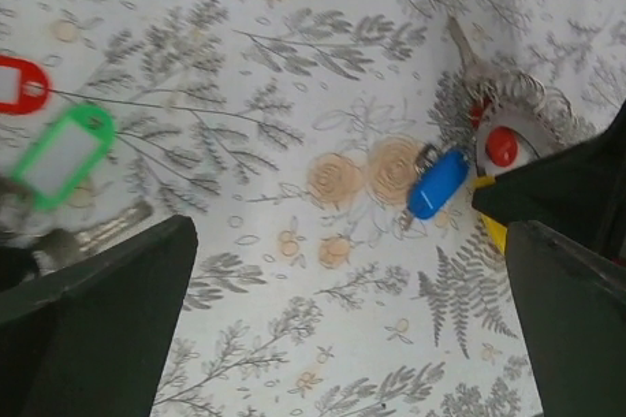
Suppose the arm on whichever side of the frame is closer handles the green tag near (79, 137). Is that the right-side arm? No.
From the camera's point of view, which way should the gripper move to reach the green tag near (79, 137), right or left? Left.
